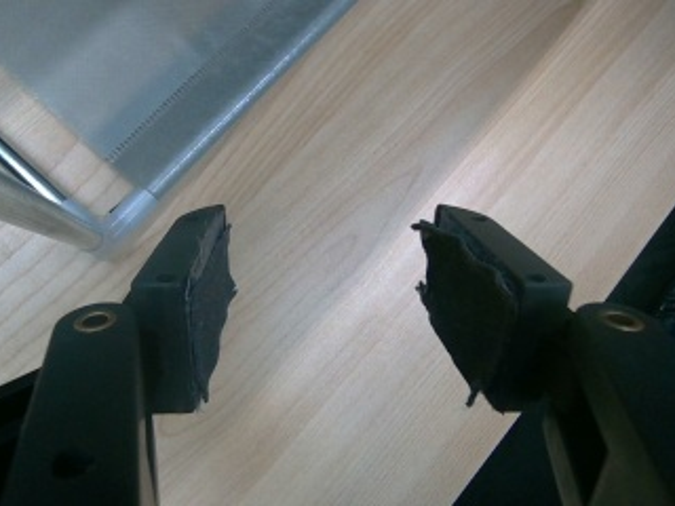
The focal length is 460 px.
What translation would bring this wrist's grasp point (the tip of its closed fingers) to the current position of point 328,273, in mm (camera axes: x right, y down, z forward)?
(-1, 14, 113)

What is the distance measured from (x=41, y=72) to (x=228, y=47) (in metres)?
0.084

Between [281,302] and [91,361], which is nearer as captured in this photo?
[91,361]

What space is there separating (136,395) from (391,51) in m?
0.221

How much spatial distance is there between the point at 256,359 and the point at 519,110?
190 millimetres

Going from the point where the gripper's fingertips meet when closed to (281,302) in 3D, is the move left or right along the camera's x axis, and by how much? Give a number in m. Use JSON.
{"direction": "left", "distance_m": 0.022}

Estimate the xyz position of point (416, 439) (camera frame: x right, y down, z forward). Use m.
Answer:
(0.038, 0.092, 0.228)

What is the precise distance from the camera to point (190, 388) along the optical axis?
8.1cm

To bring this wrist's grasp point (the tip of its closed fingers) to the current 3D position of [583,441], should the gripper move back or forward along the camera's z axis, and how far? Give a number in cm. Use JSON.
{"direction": "back", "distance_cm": 3.6}

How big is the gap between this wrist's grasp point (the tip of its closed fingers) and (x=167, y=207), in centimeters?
12.0

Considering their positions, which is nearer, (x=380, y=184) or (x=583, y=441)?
(x=583, y=441)

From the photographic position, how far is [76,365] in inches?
2.46

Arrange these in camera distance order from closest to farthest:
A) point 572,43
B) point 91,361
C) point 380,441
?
point 91,361 < point 380,441 < point 572,43

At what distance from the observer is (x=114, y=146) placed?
196 millimetres

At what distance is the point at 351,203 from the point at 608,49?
0.180 m

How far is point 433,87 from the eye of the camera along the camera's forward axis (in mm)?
241

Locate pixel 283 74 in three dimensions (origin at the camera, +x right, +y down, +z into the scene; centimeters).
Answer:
(-2.6, -8.6, 21.9)

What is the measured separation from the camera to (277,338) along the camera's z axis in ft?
0.697

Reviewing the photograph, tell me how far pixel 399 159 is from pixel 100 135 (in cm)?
14.2

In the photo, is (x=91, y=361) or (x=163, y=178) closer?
(x=91, y=361)

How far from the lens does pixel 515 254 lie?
90 mm

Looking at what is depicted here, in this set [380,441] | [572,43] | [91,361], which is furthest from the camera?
[572,43]

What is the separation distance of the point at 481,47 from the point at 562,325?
0.693 ft

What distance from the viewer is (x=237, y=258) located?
0.209 metres

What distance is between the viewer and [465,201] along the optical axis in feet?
0.795

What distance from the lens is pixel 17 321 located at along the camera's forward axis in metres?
0.183

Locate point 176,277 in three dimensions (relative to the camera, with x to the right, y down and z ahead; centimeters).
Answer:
(-2.9, 0.4, 7.9)
